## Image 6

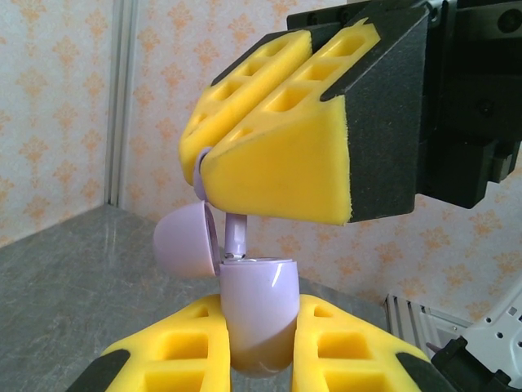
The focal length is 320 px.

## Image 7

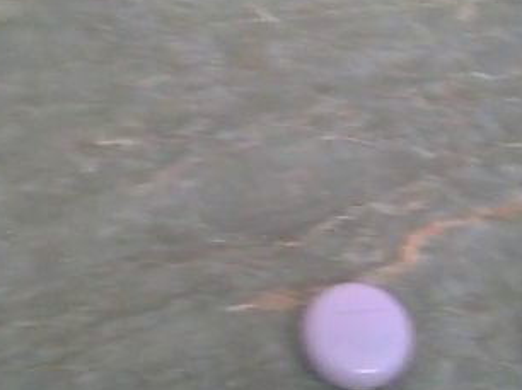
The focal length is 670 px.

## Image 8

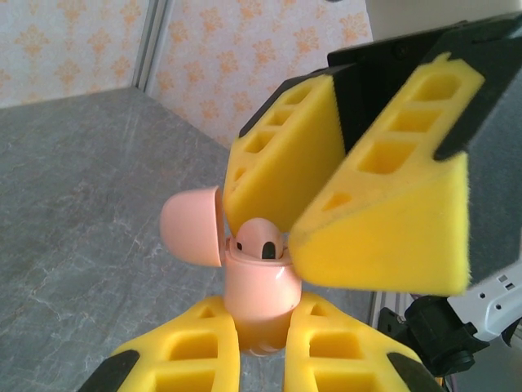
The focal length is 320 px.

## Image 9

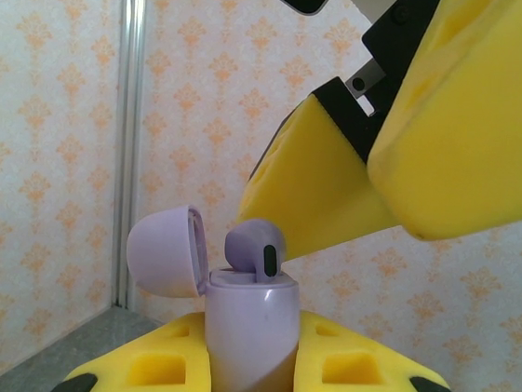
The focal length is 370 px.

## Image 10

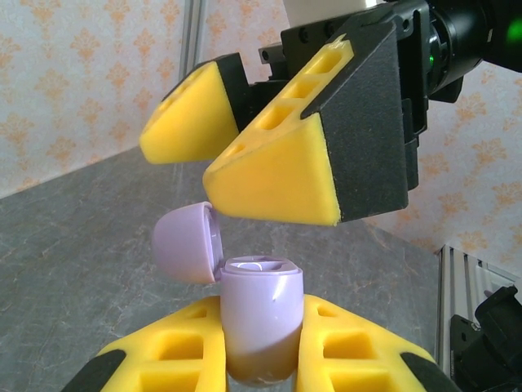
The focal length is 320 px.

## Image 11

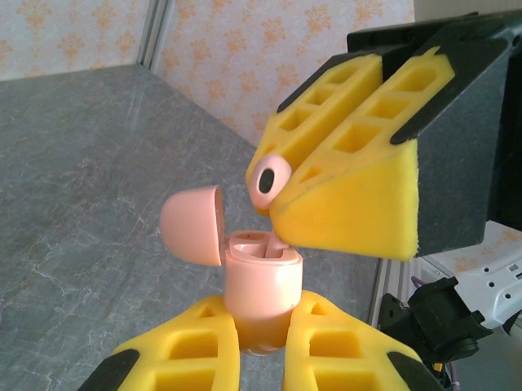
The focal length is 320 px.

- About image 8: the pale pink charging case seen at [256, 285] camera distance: 7 cm
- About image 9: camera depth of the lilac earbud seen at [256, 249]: 8 cm
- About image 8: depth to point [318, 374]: 6 cm
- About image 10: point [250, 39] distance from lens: 72 cm
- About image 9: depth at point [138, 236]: 8 cm
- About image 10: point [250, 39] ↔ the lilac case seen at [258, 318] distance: 76 cm
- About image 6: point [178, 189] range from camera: 80 cm
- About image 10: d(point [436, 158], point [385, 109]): 65 cm
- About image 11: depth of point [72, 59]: 64 cm
